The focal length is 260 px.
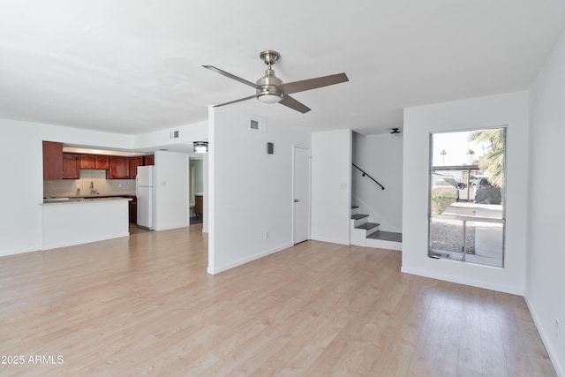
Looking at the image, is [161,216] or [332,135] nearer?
[332,135]

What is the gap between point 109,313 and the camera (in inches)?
109

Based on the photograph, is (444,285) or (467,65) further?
(444,285)

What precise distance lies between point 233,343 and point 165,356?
544mm

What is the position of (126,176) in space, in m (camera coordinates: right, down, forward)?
(-5.00, -0.40, 8.48)

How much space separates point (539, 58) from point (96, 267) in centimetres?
615

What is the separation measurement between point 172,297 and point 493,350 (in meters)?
3.25

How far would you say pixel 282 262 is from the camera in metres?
4.53

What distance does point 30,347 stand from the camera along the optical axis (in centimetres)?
221

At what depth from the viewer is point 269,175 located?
197 inches

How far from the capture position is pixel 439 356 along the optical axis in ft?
7.06

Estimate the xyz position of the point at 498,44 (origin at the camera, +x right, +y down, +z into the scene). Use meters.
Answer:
(1.78, -1.18, 2.18)

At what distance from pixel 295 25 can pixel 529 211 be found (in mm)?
3375

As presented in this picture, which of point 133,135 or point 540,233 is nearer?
point 540,233

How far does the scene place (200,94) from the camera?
137 inches

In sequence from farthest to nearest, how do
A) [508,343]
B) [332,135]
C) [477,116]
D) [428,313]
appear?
[332,135] → [477,116] → [428,313] → [508,343]

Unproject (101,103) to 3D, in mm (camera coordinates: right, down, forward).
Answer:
(-2665, -1251, 3900)

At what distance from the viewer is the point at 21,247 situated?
16.7ft

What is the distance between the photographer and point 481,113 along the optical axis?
11.6 ft

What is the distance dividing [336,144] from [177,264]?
4.01 m

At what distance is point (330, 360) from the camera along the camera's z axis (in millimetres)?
2098

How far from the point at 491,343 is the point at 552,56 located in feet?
8.35

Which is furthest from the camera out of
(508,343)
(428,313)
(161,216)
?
(161,216)
